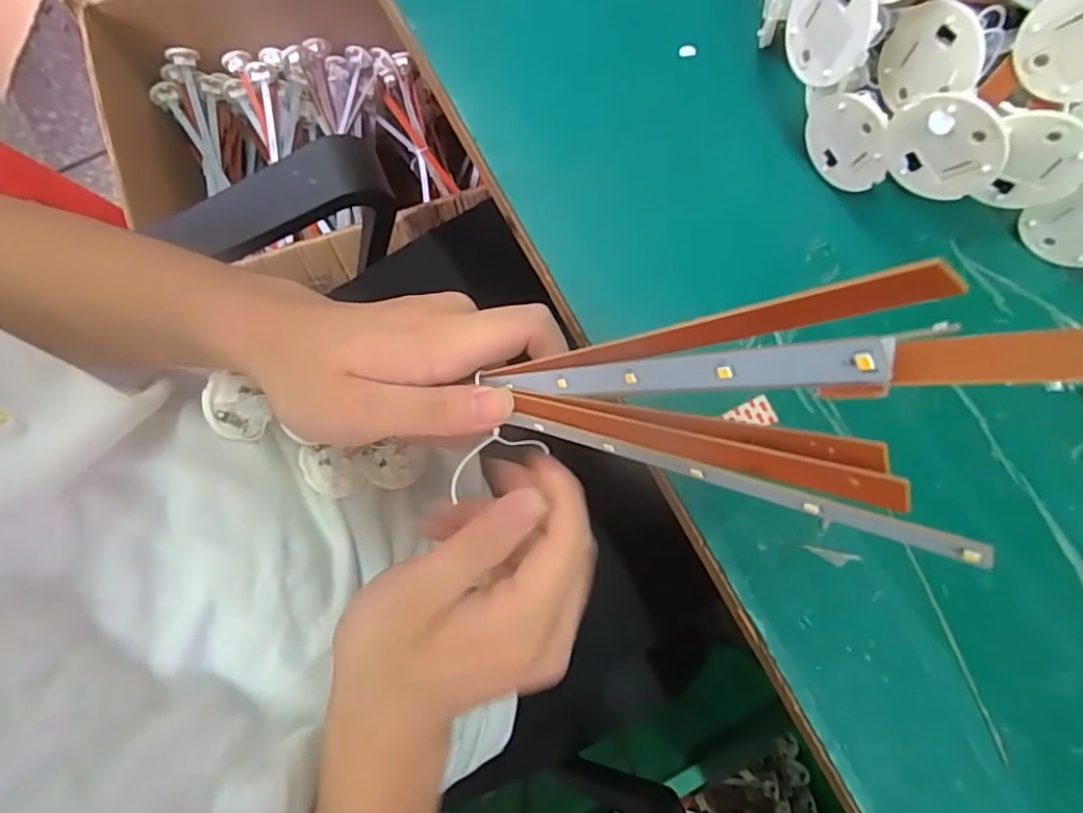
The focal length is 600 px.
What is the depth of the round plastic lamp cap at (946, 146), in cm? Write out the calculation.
Edges: (884, 146), (1009, 146)
Actual size ≈ 4.3 cm
Size in pixels = 1009 − 884 = 125 px
Distance = focal length × actual size / size in pixels = 600 × 4.3 / 125 = 20.6 cm
